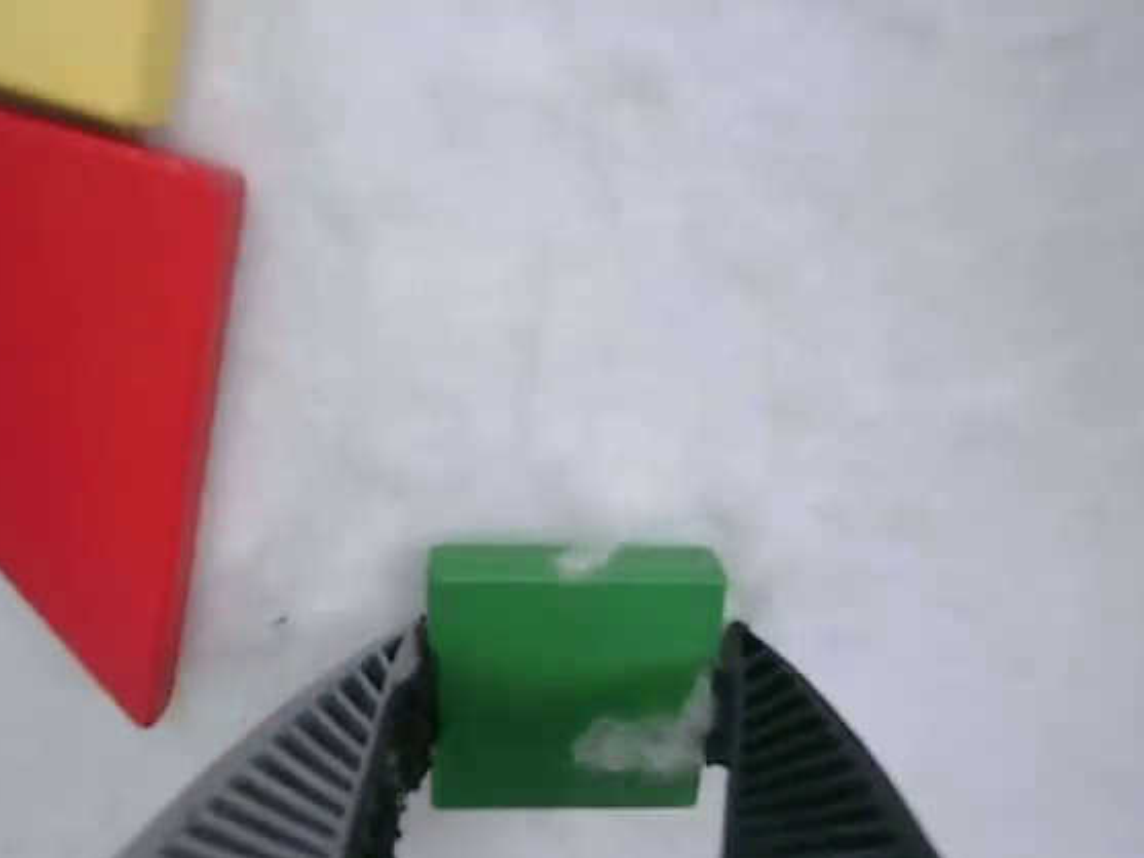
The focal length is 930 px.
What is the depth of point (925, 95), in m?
0.094
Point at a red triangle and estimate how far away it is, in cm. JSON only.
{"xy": [42, 265], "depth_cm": 9.2}
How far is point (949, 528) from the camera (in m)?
0.112
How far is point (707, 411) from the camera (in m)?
0.107
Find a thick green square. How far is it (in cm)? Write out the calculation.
Position in the image: (576, 657)
Edges: (436, 676), (707, 676)
Size in pixels = 707 − 436 = 271 px
Actual size ≈ 3.2 cm
Depth = focal length × actual size ÷ size in pixels = 930 × 3.2 ÷ 271 = 11.0 cm
